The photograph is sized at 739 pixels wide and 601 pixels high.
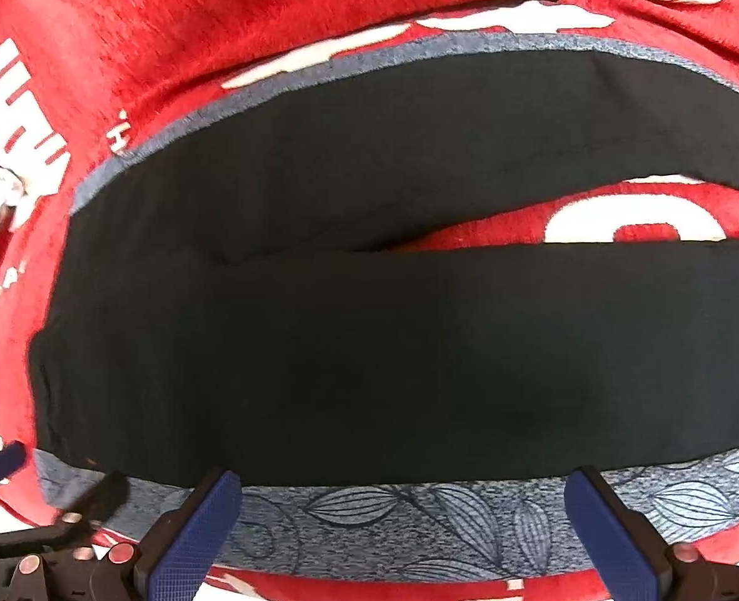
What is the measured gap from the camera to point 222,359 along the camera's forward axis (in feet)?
0.634

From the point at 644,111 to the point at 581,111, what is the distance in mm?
50

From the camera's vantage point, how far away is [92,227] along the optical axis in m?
0.289

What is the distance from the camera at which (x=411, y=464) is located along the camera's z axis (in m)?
0.167

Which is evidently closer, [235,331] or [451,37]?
[235,331]

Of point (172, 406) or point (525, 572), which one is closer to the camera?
point (525, 572)

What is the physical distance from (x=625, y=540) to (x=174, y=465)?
217 millimetres

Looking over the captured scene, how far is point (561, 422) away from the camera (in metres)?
0.152

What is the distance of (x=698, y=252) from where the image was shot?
14.7cm

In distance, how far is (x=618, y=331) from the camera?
0.153 metres

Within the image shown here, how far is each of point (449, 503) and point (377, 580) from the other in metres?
0.065

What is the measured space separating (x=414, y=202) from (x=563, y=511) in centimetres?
17.2

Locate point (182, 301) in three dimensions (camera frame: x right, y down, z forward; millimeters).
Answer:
(-113, -3, 215)

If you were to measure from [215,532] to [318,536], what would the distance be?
0.363ft

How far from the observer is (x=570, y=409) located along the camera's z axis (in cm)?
15.2

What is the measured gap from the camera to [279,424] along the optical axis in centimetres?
17.9

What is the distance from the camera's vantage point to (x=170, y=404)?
0.196m

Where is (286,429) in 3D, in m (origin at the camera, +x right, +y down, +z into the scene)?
(-0.042, 0.062, 0.178)

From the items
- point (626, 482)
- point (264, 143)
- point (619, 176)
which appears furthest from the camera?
point (264, 143)

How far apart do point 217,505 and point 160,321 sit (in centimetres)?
15.9

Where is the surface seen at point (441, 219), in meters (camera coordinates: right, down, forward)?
(0.037, -0.043, 0.195)

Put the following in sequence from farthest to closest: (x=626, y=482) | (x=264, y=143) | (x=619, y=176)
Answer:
(x=264, y=143) → (x=619, y=176) → (x=626, y=482)
